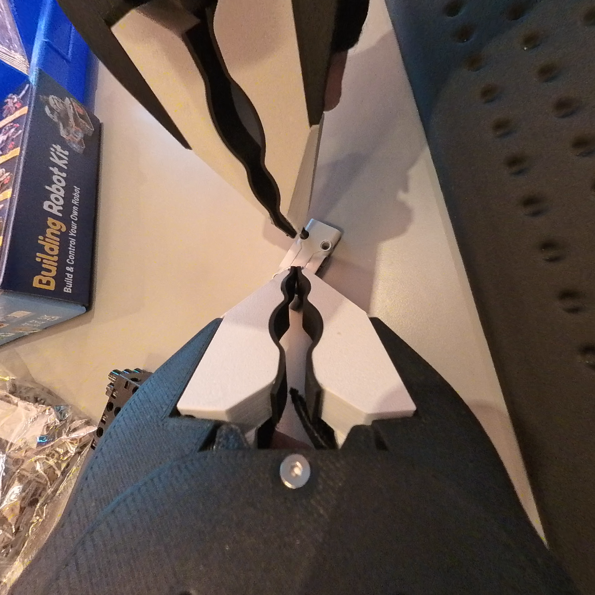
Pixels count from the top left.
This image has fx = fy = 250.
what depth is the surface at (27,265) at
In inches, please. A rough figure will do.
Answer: The depth is 7 in.
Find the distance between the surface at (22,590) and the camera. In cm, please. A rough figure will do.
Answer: About 4 cm.
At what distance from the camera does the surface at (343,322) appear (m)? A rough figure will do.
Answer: Estimated at 0.09 m.
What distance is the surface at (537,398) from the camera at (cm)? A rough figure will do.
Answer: Roughly 10 cm from the viewpoint.
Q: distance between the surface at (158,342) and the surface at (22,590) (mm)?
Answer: 163 mm
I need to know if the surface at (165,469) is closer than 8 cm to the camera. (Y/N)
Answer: Y
